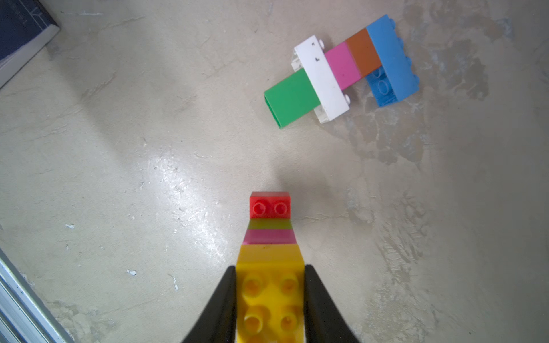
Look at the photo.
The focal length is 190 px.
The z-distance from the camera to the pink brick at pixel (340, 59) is 16.1 cm.
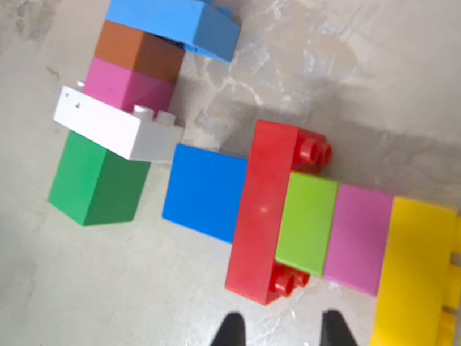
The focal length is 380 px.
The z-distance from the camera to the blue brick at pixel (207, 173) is 16.4 cm.
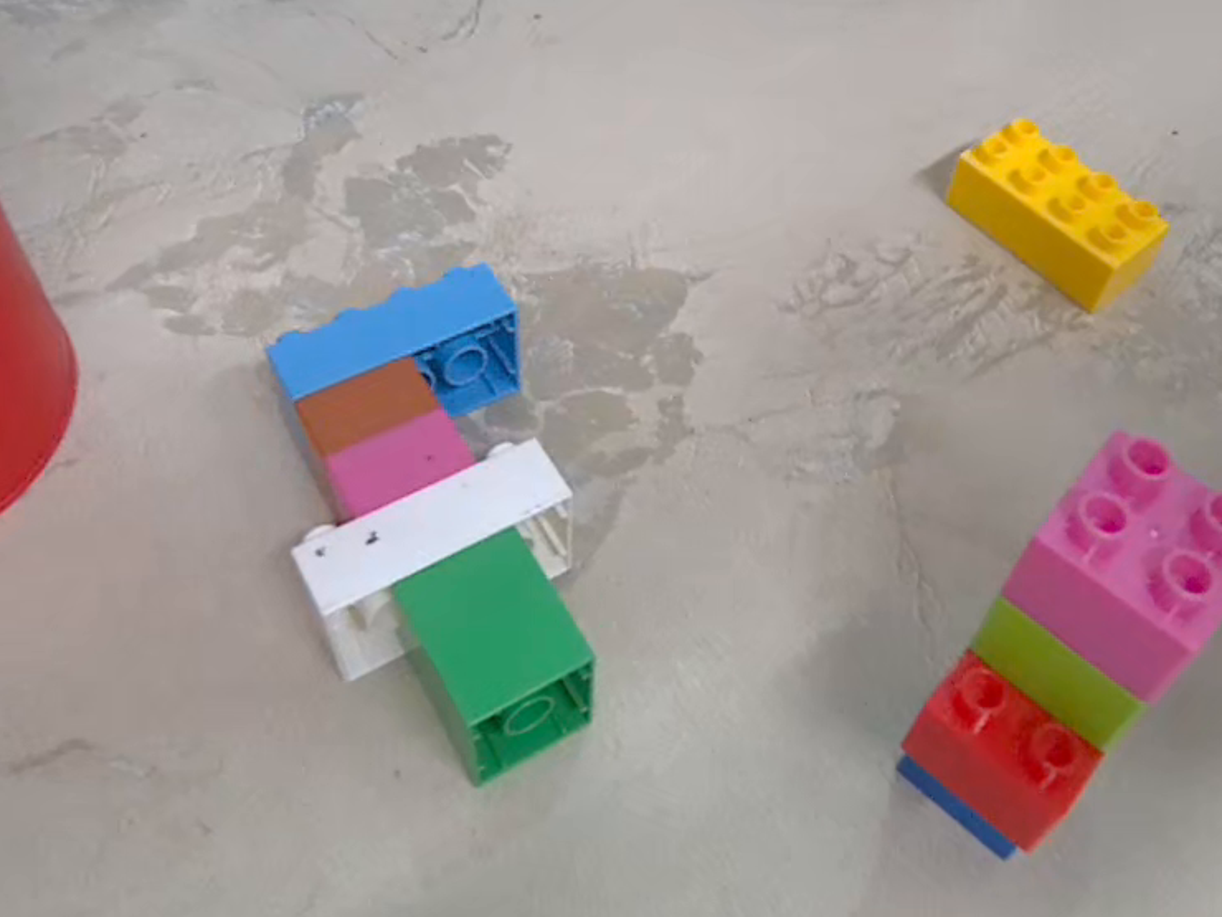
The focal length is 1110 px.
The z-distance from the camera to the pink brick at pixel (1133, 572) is 20.3 cm.
